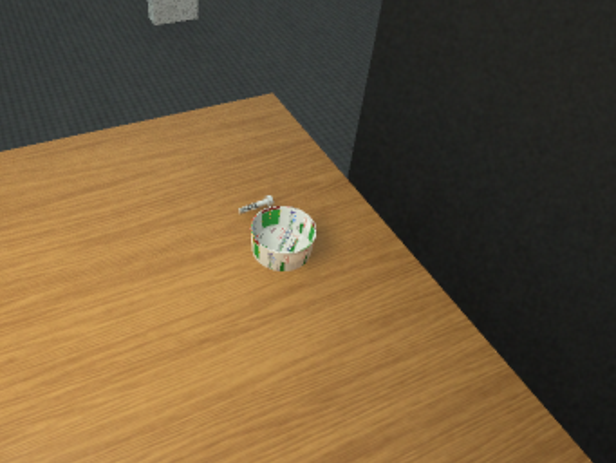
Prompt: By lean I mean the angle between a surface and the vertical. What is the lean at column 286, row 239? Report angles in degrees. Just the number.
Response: 89

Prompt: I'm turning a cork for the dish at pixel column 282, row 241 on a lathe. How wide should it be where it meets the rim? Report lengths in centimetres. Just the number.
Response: 11

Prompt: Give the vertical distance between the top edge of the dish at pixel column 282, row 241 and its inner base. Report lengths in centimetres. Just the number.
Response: 5

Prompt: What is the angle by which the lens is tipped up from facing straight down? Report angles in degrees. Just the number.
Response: 45

